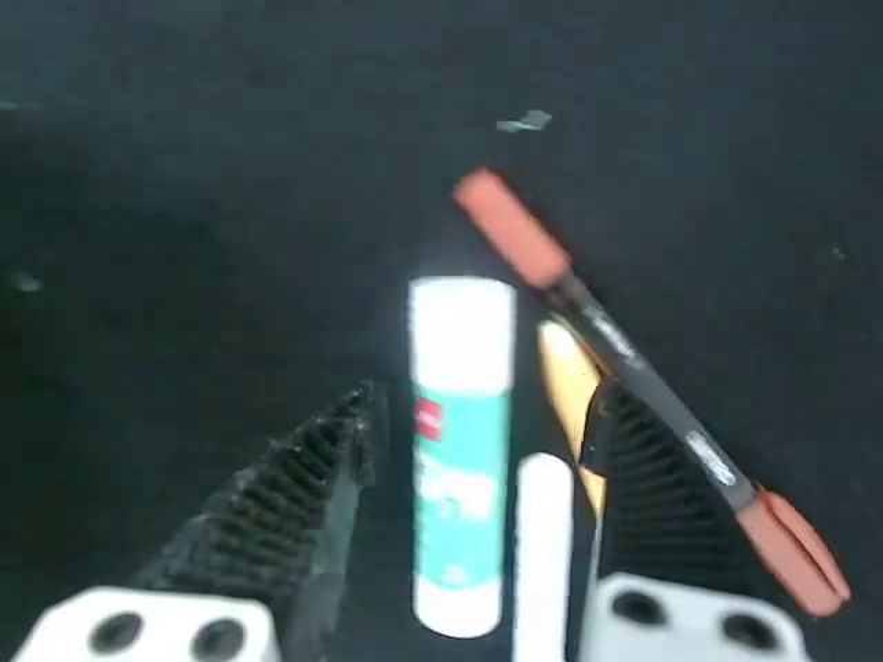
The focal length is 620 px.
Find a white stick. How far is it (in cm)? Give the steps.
Position in the image: (541, 553)
Edge pixels: (515, 556), (572, 558)
Apparent size = √((572 - 515)² + (558 - 556)²) = 57 px
Actual size ≈ 1.5 cm
Depth = focal length · actual size / apparent size = 620 · 1.5 / 57 = 16.3 cm
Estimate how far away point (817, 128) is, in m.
0.136
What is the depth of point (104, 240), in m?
0.138
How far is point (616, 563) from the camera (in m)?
0.085
